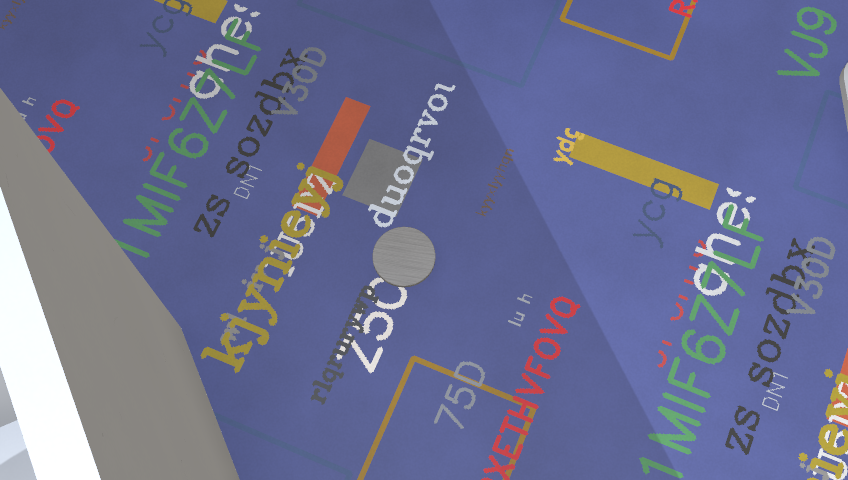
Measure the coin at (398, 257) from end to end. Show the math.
Real size ≈ 2.4 cm
Edge pixels: (372, 257), (435, 257)
Size in the image = 435 - 372 = 63 px
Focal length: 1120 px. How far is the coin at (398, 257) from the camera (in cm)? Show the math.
Distance from the camera = focal length · real size / size in the image = 1120 · 2.4 / 63 = 42.7 cm
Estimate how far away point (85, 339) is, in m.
0.217
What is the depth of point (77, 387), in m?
0.191
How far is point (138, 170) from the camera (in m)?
0.439
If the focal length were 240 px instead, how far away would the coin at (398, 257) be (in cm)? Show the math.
Distance from the camera = focal length · real size / size in the image = 240 · 2.4 / 63 = 9.1 cm
